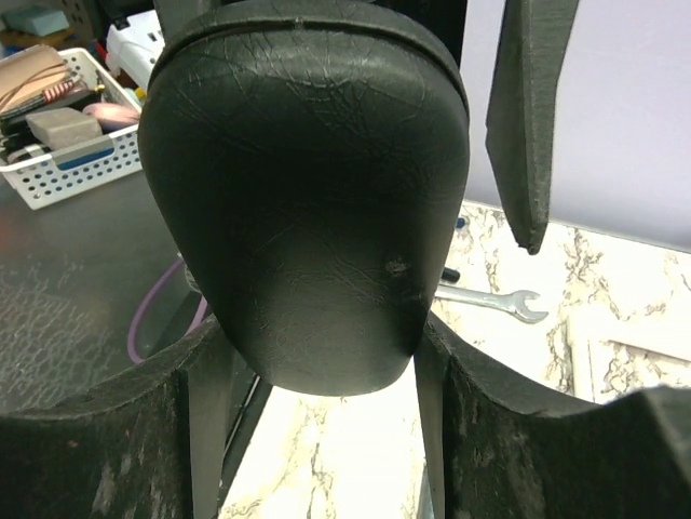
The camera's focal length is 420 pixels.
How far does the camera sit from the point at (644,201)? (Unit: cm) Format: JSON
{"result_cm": 64.5}
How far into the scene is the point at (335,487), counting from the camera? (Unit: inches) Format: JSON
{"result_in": 15.8}
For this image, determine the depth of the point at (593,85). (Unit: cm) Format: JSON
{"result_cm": 54.5}
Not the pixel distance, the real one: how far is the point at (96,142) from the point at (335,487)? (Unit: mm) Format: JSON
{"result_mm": 554}
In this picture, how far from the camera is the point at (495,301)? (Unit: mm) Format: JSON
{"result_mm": 548}
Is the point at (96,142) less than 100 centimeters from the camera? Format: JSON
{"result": true}
